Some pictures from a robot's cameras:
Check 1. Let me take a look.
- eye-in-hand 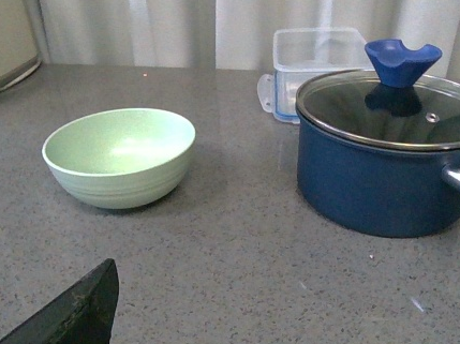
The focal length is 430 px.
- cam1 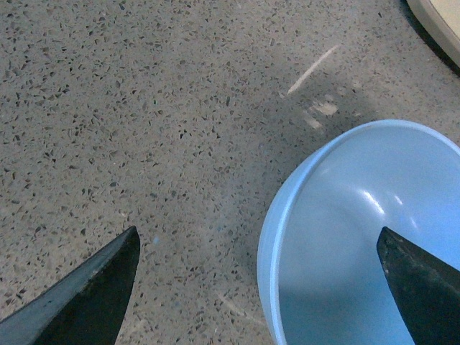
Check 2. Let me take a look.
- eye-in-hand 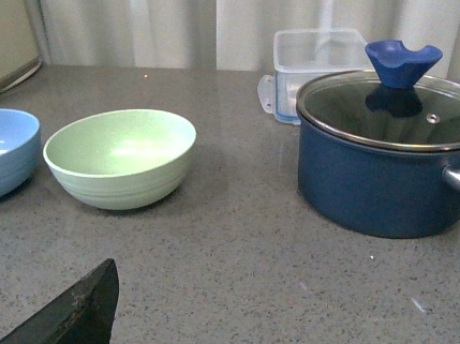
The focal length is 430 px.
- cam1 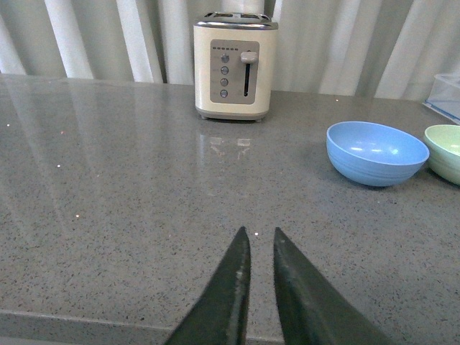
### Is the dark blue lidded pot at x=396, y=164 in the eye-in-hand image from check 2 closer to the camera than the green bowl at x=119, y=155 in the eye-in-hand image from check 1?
Yes.

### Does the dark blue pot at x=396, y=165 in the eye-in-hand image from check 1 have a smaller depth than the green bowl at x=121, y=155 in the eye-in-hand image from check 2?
Yes.

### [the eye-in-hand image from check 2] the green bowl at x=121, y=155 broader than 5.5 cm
Yes.

